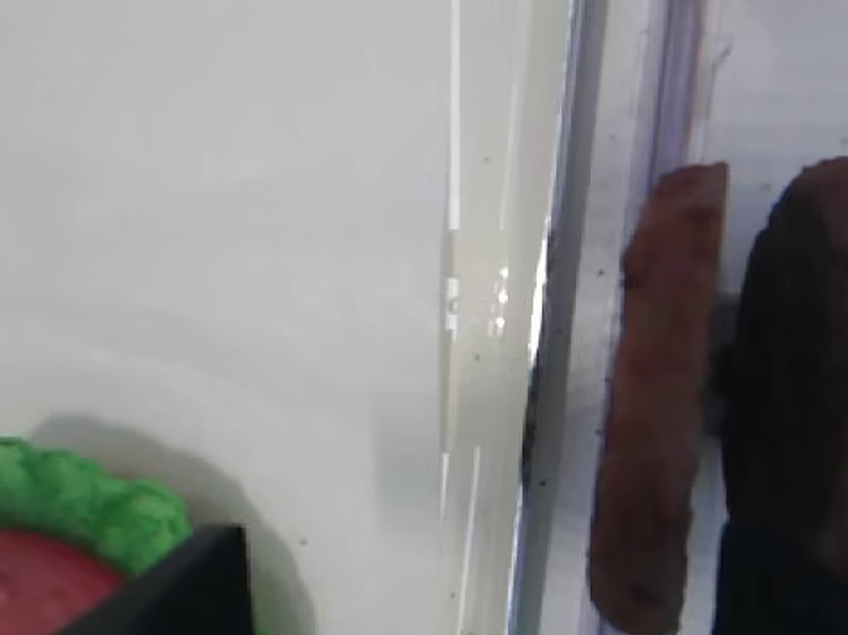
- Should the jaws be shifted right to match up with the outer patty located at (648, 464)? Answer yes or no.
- yes
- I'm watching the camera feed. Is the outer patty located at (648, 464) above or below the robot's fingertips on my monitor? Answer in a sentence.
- In the photo, the outer patty located at (648, 464) is above the robot's fingertips.
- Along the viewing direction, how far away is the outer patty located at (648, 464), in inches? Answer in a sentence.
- From where the picture was taken, the outer patty located at (648, 464) is about 5.0in away.
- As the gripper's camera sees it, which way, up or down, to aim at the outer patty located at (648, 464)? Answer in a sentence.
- In the gripper's camera frame, the direction toward the outer patty located at (648, 464) is up.
